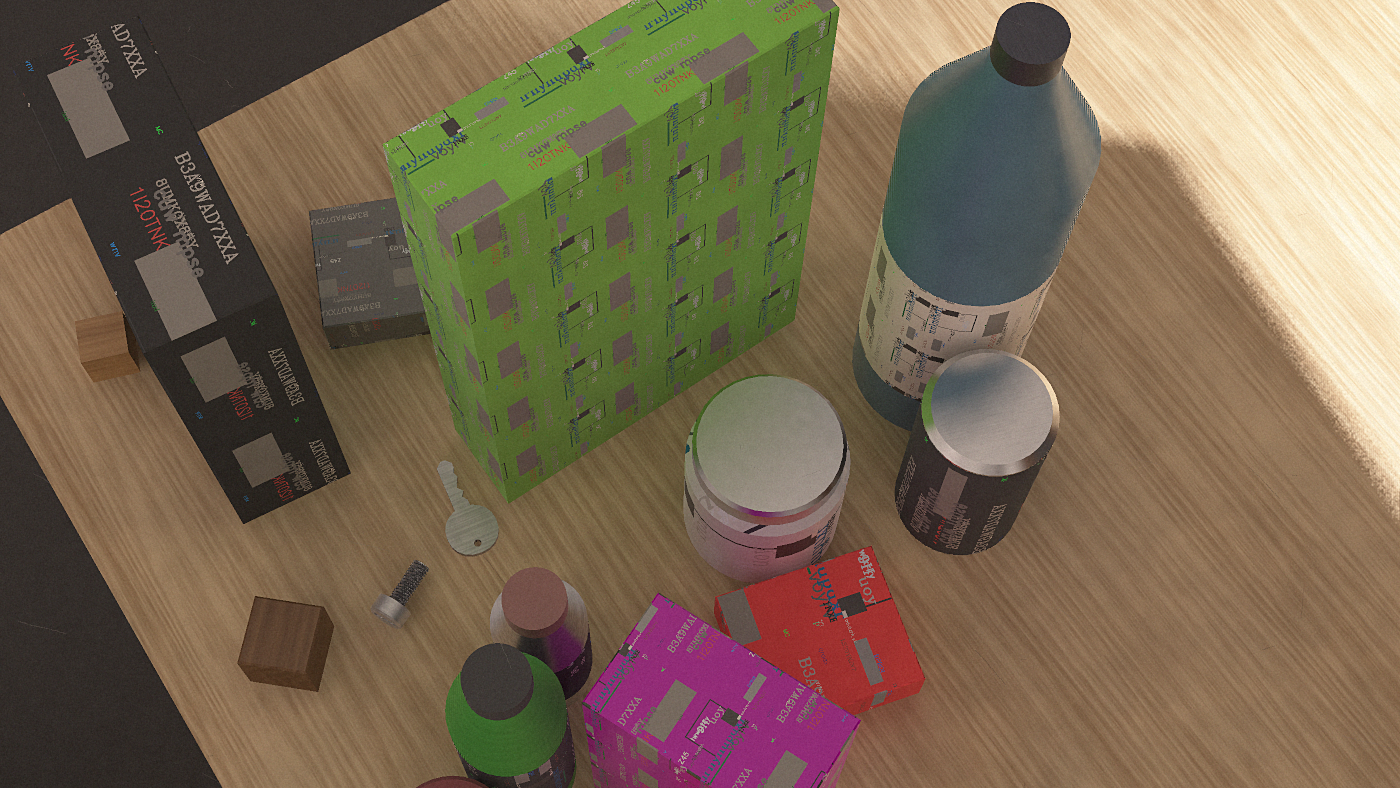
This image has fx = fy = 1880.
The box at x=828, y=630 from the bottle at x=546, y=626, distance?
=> Best guess: 16.3 cm.
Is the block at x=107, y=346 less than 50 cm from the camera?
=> nope
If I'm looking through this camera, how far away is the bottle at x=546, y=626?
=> Approximately 85.3 cm.
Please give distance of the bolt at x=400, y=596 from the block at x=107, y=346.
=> 21.2 cm or so.
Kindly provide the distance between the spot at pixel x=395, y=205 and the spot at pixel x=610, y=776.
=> They're about 34.6 cm apart.
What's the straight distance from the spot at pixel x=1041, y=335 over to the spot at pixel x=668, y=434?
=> 21.6 cm
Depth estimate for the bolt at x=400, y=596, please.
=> Roughly 96.3 cm from the viewpoint.
